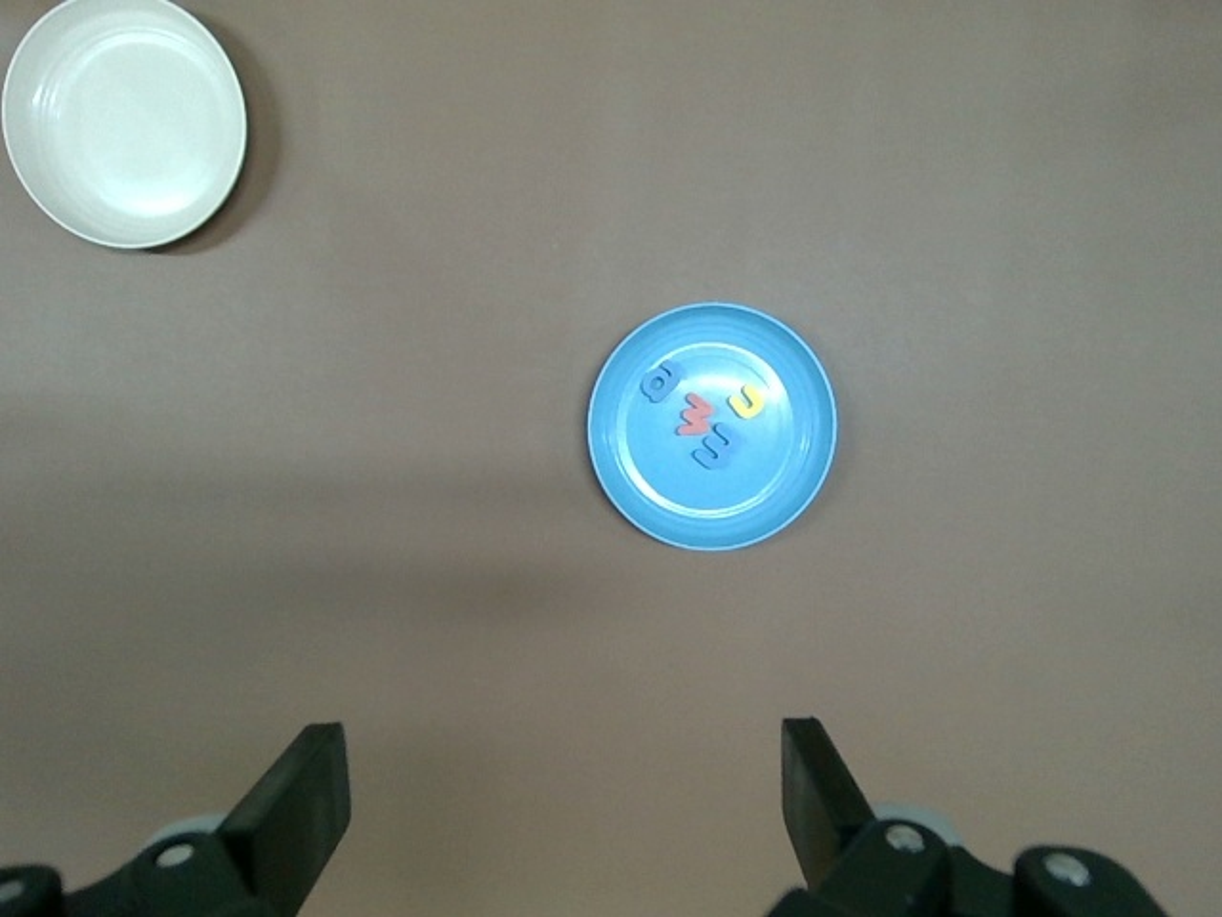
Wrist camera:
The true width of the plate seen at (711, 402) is 196 millimeters.
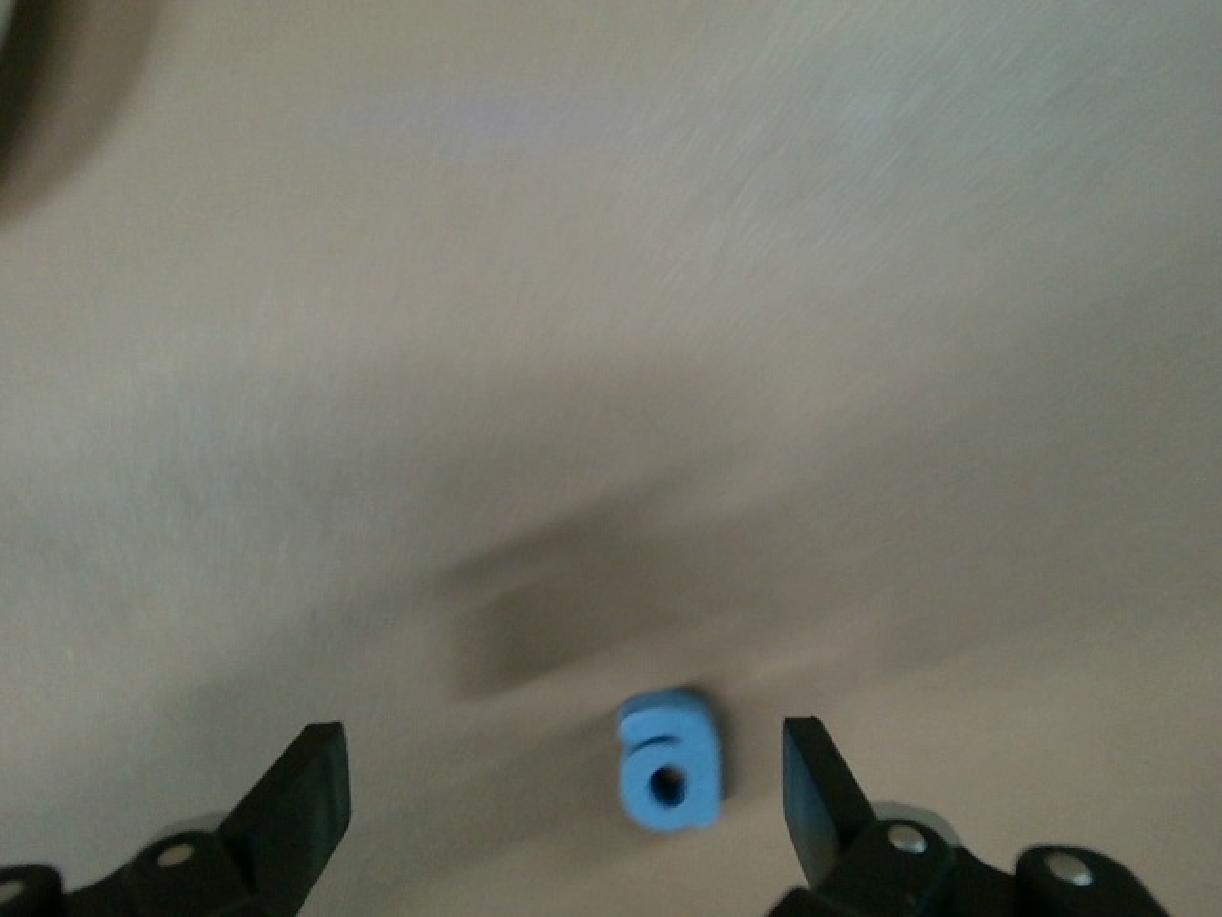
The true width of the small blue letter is 24 millimeters.
